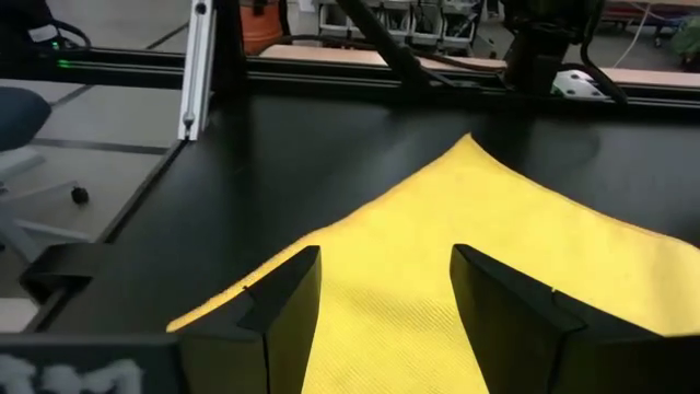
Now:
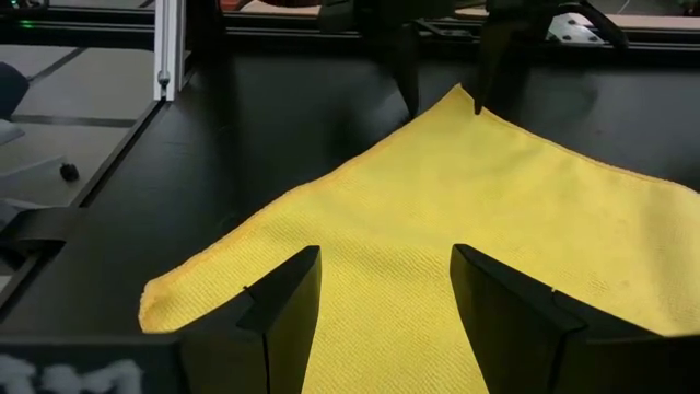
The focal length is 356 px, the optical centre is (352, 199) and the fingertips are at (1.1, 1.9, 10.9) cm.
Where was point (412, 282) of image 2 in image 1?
[423, 332]
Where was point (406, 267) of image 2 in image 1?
[417, 316]
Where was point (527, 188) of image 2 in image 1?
[535, 239]
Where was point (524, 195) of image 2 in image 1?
[532, 245]
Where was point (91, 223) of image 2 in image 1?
[116, 261]
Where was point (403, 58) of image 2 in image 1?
[414, 107]
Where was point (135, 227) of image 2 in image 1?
[157, 265]
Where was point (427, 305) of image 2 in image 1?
[437, 355]
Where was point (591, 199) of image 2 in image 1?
[597, 252]
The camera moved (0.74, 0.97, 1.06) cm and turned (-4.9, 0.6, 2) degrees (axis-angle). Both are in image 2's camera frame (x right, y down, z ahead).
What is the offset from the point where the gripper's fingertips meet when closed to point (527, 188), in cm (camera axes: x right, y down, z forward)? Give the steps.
Same point in image 1: (535, 239)
Lens distortion: small
Without the rotation = (535, 239) rotated by (4.9, -0.6, -2) degrees = (530, 202)
Shift in y = 202 - 188 = 14 px
Pixels from centre = 202 - 199 = 3 px
Depth = (focal length * move down - pixels from centre * move ahead) / shift = (356 * 0.97 - 3 * 1.06) / 14 = (345.32 - 3.18) / 14 = 342.14 / 14 = 24.4 cm
Right of the camera = (x - centre x) * depth / focal length = (527 - 352) * 24.4 / 356 = 12.0 cm
Down from the camera = (y - centre y) * depth / focal length = (188 - 199) * 24.4 / 356 = -0.8 cm
Offset = (right, down, depth) - fingertips = (12.0, -0.8, 24.4) - (1.1, 1.9, 10.9) = (10.9, -2.7, 13.5) cm
Would the fingertips close on that exact spot? no
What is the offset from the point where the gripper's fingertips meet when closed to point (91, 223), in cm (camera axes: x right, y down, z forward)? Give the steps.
Same point in image 1: (116, 261)
Lens distortion: small
Without the rotation = (116, 261) rotated by (4.9, -0.6, -2) degrees = (115, 239)
Shift in x = 115 - 91 = 24 px
Pixels from centre = 115 - 352 = -237 px
Depth = (focal length * move right - pixels from centre * move ahead) / shift = (356 * 0.74 - (-237) * 1.06) / 24 = (263.44 - (-251.22)) / 24 = 514.66 / 24 = 21.4 cm
Right of the camera ~ -15.9 cm
Down from the camera ~ 1.5 cm
Offset = (right, down, depth) - fingertips = (-15.9, 1.5, 21.4) - (1.1, 1.9, 10.9) = (-17.0, -0.4, 10.5) cm
Would the fingertips close on that exact spot? no
